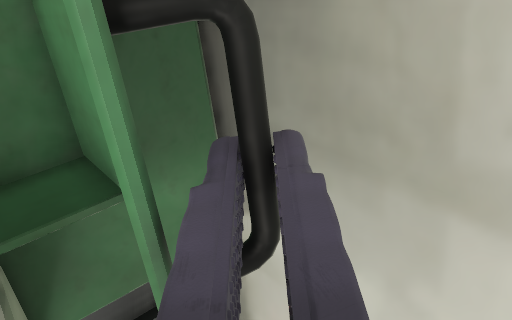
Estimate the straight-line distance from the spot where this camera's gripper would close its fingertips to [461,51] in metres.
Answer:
0.294

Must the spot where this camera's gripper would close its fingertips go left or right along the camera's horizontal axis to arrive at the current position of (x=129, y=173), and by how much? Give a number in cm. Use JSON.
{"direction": "left", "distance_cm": 3.4}

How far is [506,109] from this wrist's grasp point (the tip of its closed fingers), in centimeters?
29.5

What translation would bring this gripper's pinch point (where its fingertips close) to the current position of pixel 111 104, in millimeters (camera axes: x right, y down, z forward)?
(-36, -11, -64)

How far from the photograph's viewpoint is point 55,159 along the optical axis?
1.787 ft

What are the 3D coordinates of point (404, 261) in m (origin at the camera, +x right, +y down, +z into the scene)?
(0.187, 0.128, 0.533)

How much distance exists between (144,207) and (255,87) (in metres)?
0.052

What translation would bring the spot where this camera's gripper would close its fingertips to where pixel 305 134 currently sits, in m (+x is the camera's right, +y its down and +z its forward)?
(0.069, -0.033, 0.430)

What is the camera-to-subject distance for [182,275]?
3.72 inches

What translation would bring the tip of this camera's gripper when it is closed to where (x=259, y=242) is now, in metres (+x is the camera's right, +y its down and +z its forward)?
(0.000, 0.035, -0.003)

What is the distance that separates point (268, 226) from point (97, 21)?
3.78 inches

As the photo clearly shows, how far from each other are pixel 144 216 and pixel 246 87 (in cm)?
5.2

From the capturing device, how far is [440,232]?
1.547 feet

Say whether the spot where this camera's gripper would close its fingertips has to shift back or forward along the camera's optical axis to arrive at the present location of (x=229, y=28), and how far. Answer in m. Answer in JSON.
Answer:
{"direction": "back", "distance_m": 0.039}

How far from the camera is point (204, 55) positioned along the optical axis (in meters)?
0.740

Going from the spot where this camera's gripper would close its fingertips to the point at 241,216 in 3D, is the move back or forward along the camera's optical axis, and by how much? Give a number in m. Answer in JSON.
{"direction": "back", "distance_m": 0.037}

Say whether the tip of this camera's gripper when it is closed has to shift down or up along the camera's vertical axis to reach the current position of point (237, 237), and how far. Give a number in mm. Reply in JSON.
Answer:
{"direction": "down", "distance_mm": 24}

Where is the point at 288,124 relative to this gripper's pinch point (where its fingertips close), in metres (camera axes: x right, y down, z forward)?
(0.047, -0.049, 0.453)

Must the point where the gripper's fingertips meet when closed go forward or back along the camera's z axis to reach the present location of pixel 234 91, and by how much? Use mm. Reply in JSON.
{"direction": "back", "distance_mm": 28}

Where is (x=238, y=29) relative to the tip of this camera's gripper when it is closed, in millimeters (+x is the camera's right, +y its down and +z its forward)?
(-6, -37, -40)
